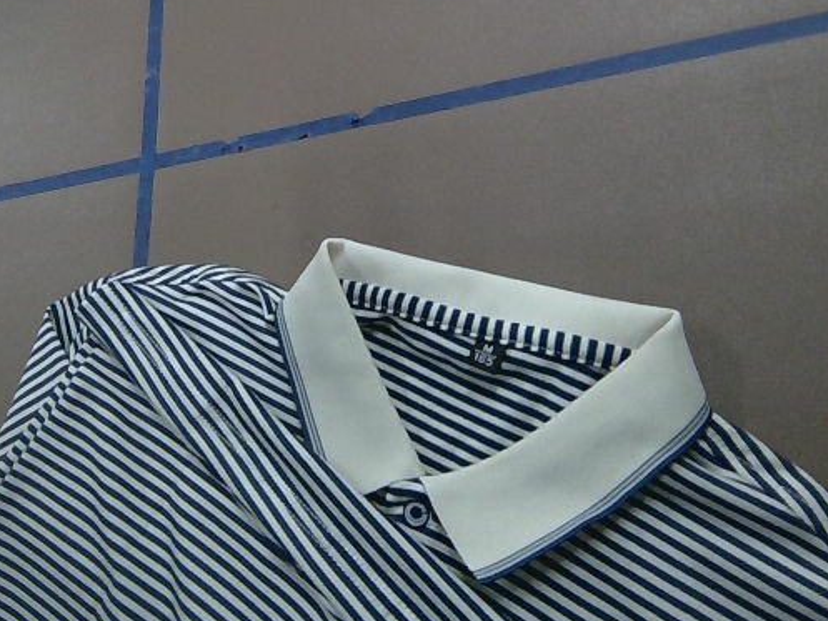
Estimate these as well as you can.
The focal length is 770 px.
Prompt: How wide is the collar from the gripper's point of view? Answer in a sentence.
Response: The width across the collar works out to 4.5 inches.

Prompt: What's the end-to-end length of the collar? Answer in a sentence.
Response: Physically, the collar is about 6.4 inches in length.

